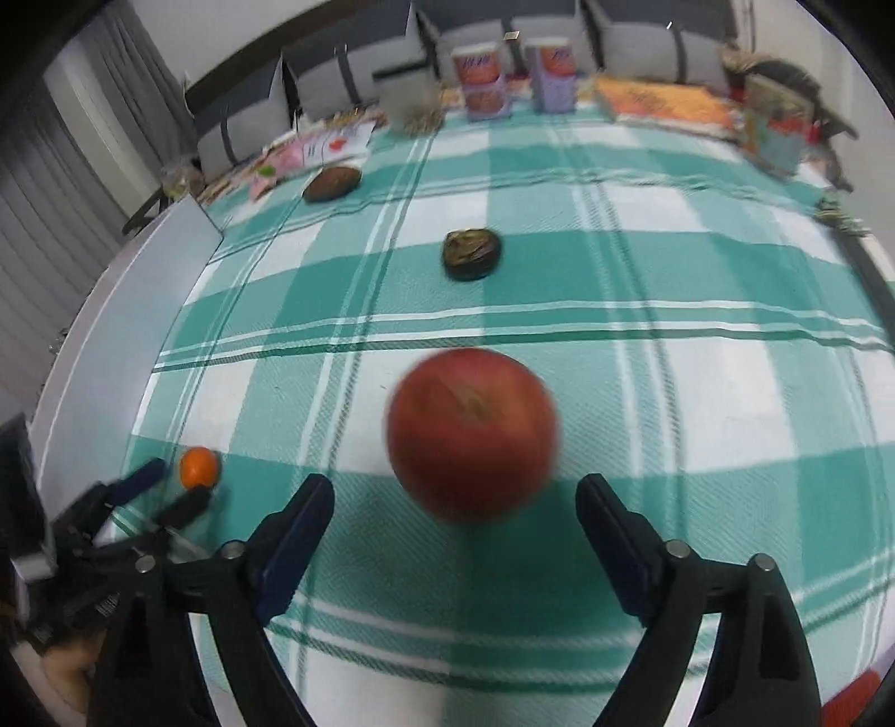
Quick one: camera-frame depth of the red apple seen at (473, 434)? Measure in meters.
0.098
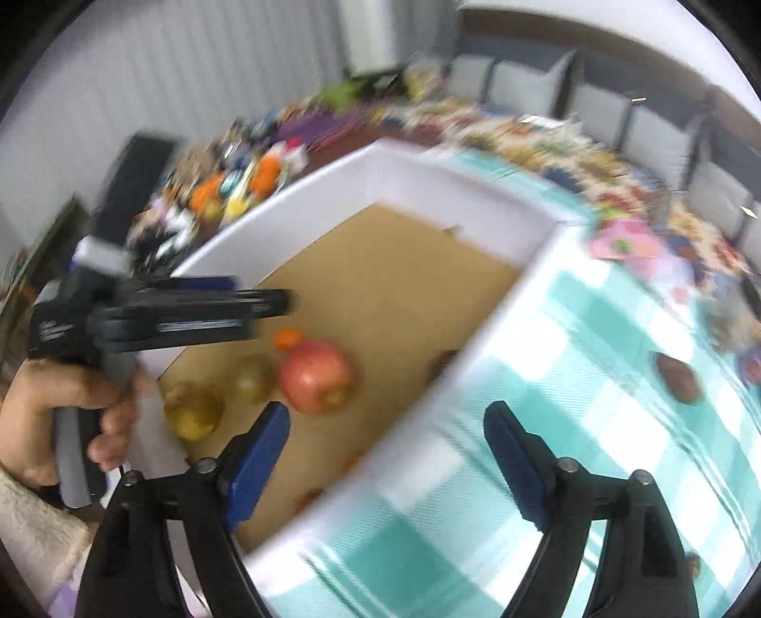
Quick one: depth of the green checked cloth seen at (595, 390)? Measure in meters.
0.245
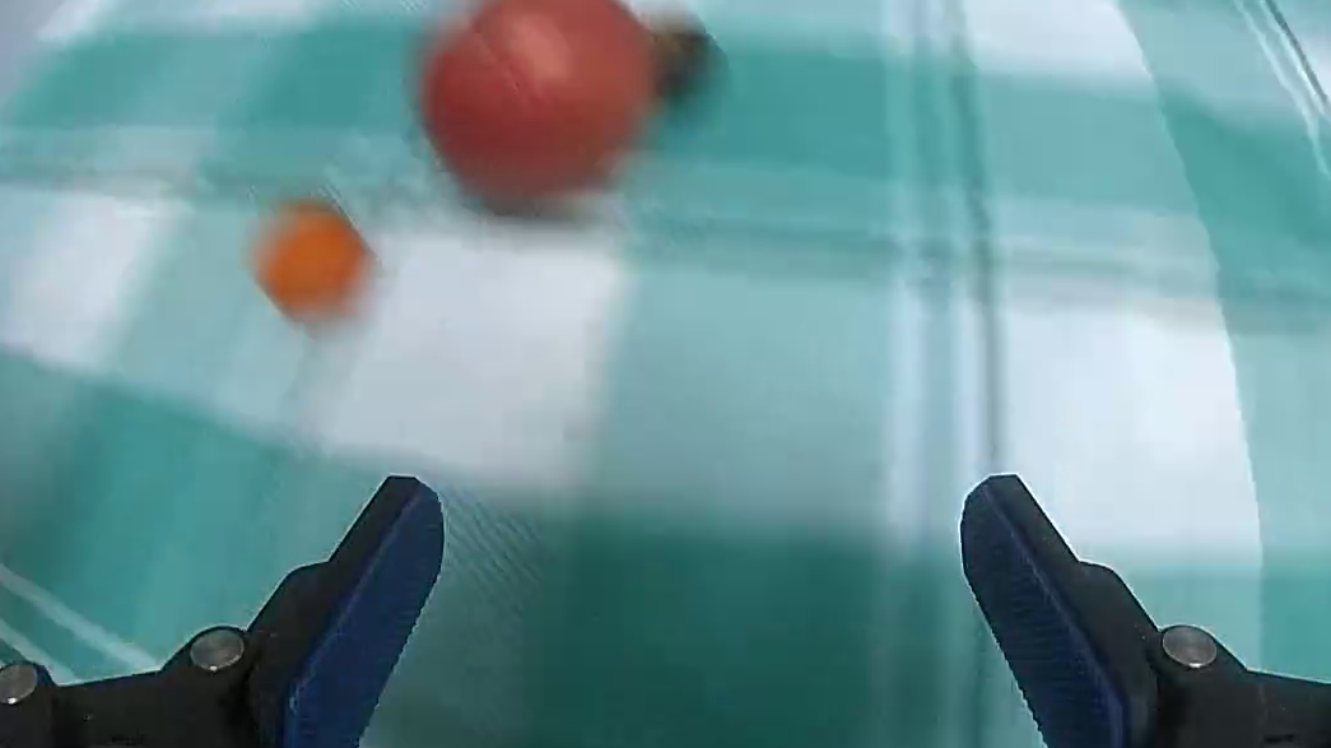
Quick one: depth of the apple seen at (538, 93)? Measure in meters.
0.187
